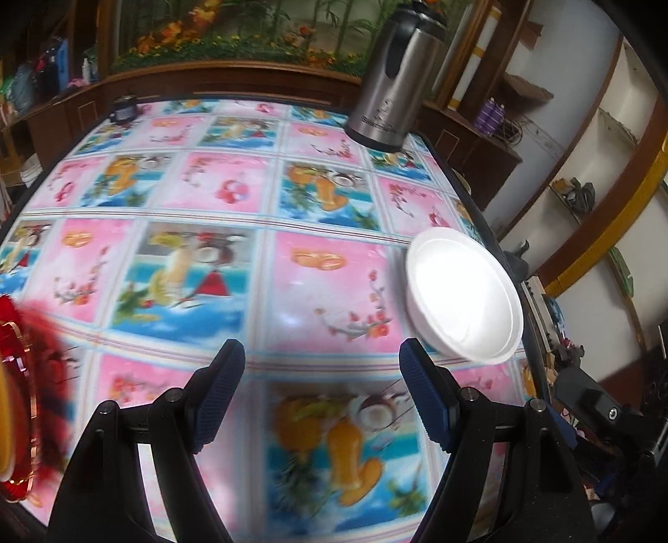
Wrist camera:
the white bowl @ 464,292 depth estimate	26.2 cm
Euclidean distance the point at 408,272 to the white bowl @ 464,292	11.2 cm
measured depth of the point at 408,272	20.3 cm
